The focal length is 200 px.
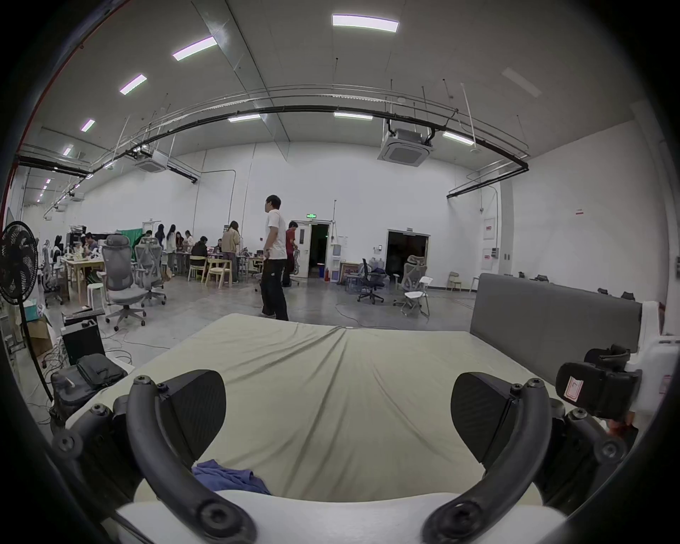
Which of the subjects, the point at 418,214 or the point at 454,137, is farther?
the point at 418,214

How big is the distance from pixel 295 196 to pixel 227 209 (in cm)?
282.7

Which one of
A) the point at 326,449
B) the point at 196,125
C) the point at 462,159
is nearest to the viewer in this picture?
the point at 326,449

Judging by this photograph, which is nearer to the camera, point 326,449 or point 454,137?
point 326,449

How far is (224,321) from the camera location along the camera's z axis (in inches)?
50.26

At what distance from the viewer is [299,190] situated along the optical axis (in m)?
6.920

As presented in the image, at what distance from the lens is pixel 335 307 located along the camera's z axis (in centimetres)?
392.1

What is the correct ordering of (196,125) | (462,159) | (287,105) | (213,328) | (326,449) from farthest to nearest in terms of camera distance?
(462,159)
(287,105)
(196,125)
(213,328)
(326,449)

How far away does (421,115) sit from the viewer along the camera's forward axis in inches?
164.96

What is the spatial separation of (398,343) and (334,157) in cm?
740.7

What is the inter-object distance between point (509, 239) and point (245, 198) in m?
10.186

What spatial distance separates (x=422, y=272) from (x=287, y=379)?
3.779 meters

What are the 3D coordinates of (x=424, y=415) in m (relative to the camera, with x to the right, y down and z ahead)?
(0.304, 0.513, 0.566)

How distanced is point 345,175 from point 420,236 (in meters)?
3.573

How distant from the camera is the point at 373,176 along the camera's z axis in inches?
271.36

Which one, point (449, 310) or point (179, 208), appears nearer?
point (449, 310)

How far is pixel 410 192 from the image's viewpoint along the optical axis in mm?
6944

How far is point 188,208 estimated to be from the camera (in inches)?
263.88

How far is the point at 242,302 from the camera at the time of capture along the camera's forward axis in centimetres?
347.5

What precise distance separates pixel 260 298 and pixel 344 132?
6.107 metres

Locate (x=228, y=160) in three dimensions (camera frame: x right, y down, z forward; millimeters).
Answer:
(-4591, -4664, 6661)

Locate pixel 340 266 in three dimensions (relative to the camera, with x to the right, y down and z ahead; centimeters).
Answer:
(-0.1, -22.7, 690.9)

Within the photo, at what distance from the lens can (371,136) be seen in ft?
19.928
